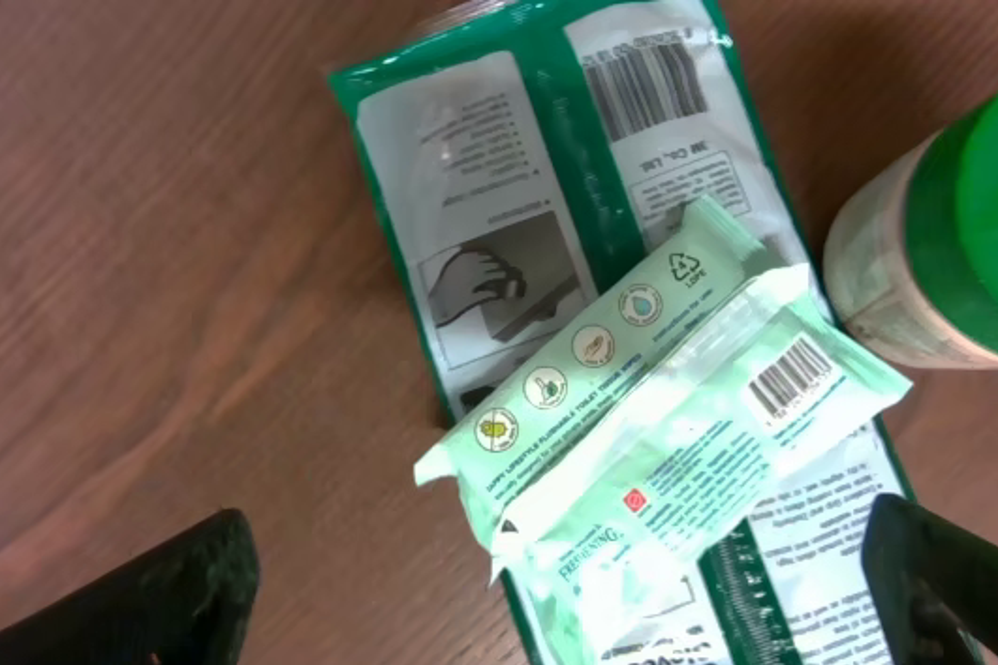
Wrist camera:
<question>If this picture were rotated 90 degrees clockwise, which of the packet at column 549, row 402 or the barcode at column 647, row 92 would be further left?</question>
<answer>the packet</answer>
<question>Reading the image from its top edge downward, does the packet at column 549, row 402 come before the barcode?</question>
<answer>no</answer>
